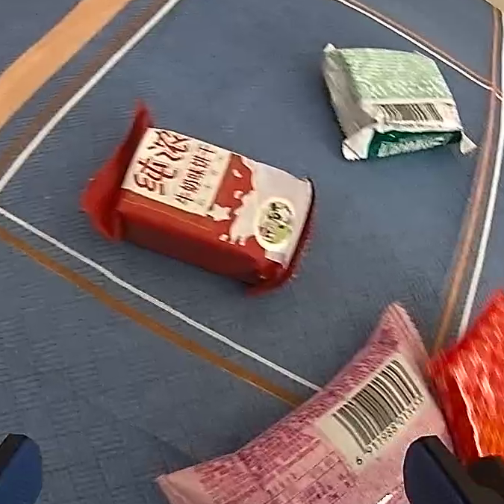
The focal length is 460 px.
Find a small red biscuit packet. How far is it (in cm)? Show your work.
Position in the image: (169, 191)
Edge pixels: (106, 162), (301, 251)
Size in pixels = sqrt((301 - 106)^2 + (251 - 162)^2) = 214 px
True size ≈ 7.4 cm
Depth = focal length * true size / size in pixels = 460 * 7.4 / 214 = 15.9 cm
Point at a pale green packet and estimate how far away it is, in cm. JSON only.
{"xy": [393, 104], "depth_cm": 18.2}
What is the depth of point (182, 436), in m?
0.152
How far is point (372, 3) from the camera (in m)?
0.239
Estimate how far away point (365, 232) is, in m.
0.187
